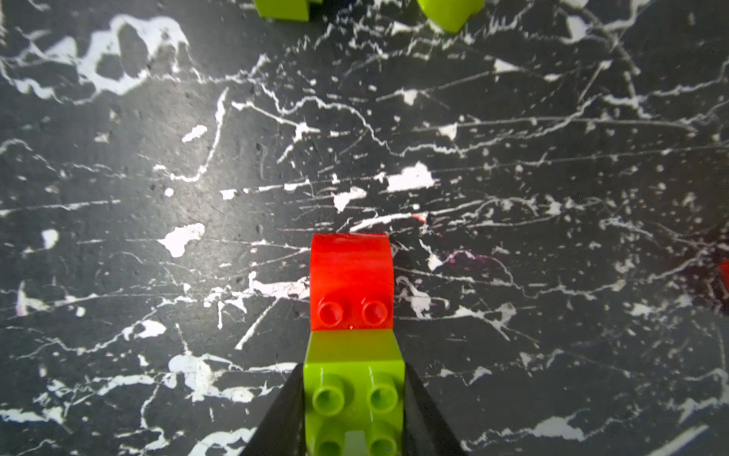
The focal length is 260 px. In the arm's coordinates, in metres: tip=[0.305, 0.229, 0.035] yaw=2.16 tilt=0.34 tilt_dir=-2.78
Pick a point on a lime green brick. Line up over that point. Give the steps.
Lime green brick: at (353, 394)
Spot straight below the gripper: (355, 377)
Error right in the picture ≈ -0.002 m
Error up in the picture ≈ 0.006 m (measured in the arm's xy plane; from this camera angle, the point appears below the landing spot)
Picture right, in the arm's axes = (cos(yaw), sin(yaw)) = (cos(2.16), sin(2.16)) = (-0.556, 0.831)
Picture up, in the arm's axes = (-sin(yaw), cos(yaw)) = (-0.831, -0.556)
Move = error right × picture right + error up × picture up = -0.002 × (-0.556, 0.831) + 0.006 × (-0.831, -0.556) = (-0.004, -0.005) m
New position = tip + move = (0.305, 0.229) + (-0.004, -0.005) = (0.301, 0.224) m
Length of the move = √((-0.004)² + (-0.005)²) = 0.006 m
Lined up before the move (within 0.02 m)? 0.006 < 0.02, so yes
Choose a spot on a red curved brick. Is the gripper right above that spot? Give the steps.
Red curved brick: at (351, 276)
Spot straight below the gripper: (355, 377)
Error right in the picture ≈ -0.002 m
Error up in the picture ≈ 0.035 m
Picture right, in the arm's axes = (cos(yaw), sin(yaw)) = (cos(2.16), sin(2.16)) = (-0.556, 0.831)
Picture up, in the arm's axes = (-sin(yaw), cos(yaw)) = (-0.831, -0.556)
Move = error right × picture right + error up × picture up = -0.002 × (-0.556, 0.831) + 0.035 × (-0.831, -0.556) = (-0.028, -0.021) m
New position = tip + move = (0.305, 0.229) + (-0.028, -0.021) = (0.277, 0.208) m
Length of the move = √((-0.028)² + (-0.021)²) = 0.035 m
Lined up (within 0.02 m)? 0.035 ≥ 0.02, so no
